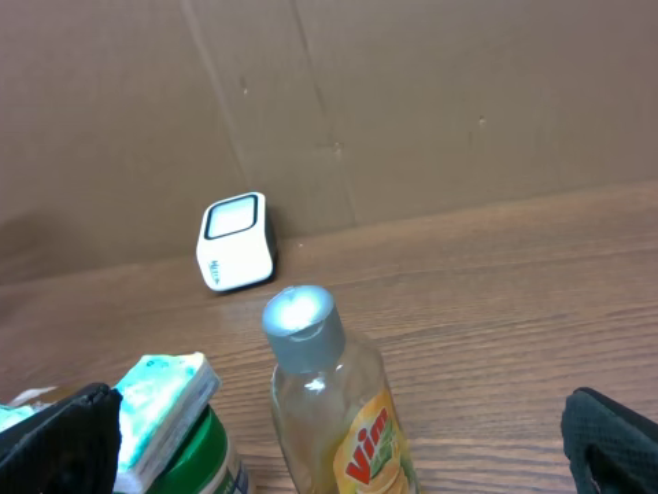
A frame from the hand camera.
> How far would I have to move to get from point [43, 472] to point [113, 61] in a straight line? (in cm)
67.4 centimeters
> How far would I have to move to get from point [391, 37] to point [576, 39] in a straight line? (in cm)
20.8 centimeters
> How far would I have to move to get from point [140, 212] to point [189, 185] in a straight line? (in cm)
11.3 centimeters
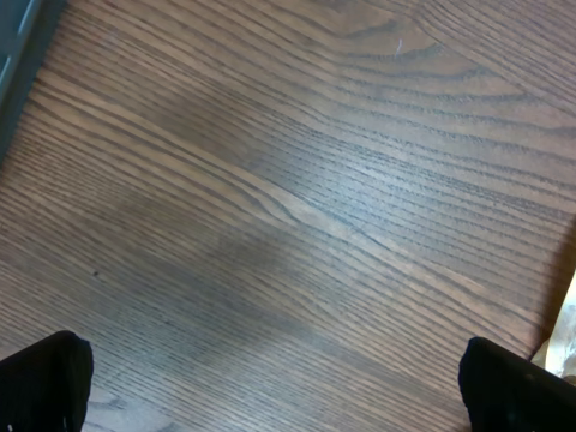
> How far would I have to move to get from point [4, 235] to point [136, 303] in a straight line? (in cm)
8.9 centimeters
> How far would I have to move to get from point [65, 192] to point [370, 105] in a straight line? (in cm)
19.2 centimeters
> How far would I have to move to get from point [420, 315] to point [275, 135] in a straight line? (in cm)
14.6 centimeters
